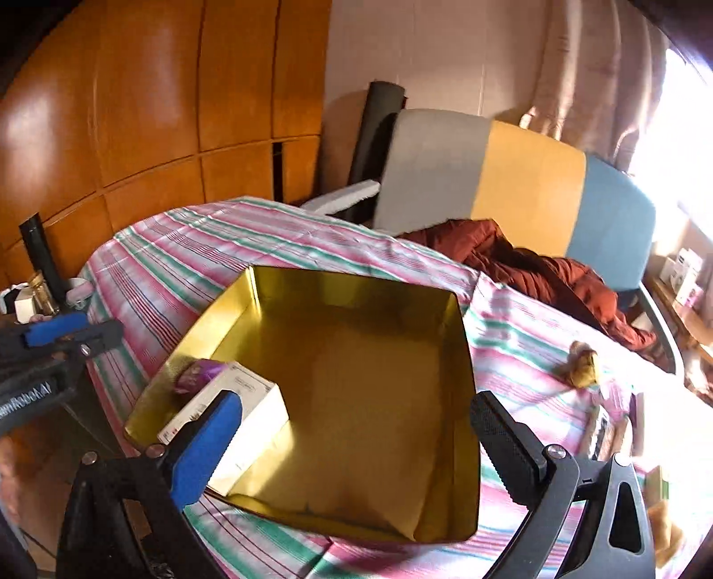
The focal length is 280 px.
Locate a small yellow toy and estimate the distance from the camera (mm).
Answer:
(582, 368), 256 mm

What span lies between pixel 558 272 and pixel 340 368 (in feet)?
1.731

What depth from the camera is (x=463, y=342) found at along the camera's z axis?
10.19 inches

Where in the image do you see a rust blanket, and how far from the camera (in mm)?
[535,267], 507 mm

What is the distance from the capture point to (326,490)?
0.187 m

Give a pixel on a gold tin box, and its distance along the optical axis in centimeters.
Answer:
[357,370], 28.9 centimeters

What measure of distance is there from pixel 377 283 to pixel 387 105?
1.045 metres

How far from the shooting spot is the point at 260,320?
0.342m

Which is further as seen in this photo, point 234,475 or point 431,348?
point 431,348

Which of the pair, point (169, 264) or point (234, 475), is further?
point (169, 264)

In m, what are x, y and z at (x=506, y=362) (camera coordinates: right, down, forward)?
(0.188, 0.063, 0.302)

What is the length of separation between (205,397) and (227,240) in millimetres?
439

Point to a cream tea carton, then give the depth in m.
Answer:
[256,425], 0.186 m

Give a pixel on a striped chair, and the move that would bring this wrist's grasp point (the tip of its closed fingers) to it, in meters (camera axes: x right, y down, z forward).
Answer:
(513,178), offset (0.545, -0.496, 0.621)

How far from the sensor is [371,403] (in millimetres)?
257

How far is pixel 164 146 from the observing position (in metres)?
0.608

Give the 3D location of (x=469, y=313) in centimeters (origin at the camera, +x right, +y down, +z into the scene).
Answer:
(16.2, 0.2, 36.7)

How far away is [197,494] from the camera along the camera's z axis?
63 mm

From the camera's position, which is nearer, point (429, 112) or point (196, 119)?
point (196, 119)

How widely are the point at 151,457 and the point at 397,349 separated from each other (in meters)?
0.280

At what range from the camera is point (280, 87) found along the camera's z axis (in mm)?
879

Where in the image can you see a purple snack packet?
(198, 374)

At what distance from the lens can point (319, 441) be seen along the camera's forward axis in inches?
8.75
